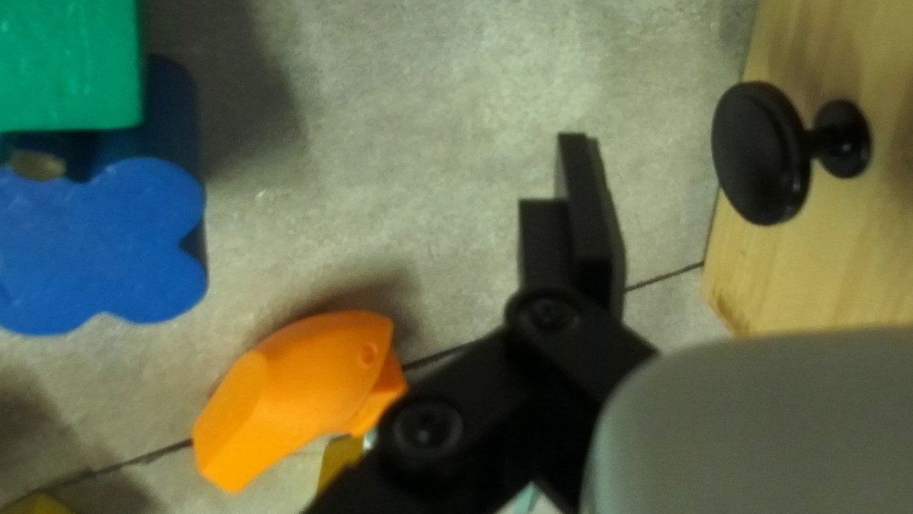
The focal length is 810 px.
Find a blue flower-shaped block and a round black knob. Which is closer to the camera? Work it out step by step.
Blue flower-shaped block: pixel (78, 199), depth ≈ 13.5 cm
Round black knob: pixel (764, 148), depth ≈ 16.6 cm
Comparison: 13.5 < 16.6
Closer: blue flower-shaped block
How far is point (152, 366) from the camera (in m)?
0.208
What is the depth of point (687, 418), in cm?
7.4
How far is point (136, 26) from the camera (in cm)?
13.1
